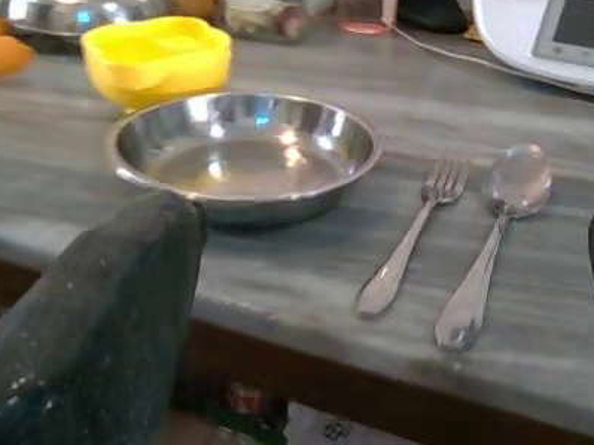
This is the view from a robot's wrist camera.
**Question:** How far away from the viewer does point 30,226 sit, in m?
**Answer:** 0.331 m.

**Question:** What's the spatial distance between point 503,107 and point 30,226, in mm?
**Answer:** 387 mm or so.

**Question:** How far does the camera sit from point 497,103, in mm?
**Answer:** 529 mm, roughly.

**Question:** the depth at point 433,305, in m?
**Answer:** Depth: 0.280 m.

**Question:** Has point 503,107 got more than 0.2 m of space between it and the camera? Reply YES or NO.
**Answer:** YES

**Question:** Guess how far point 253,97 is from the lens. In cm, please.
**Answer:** 42.1 cm, roughly.

